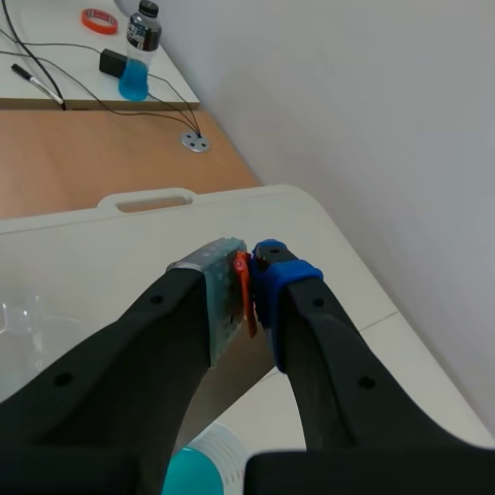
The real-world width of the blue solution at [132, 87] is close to 58 millimetres.
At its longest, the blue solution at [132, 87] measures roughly 90 millimetres.
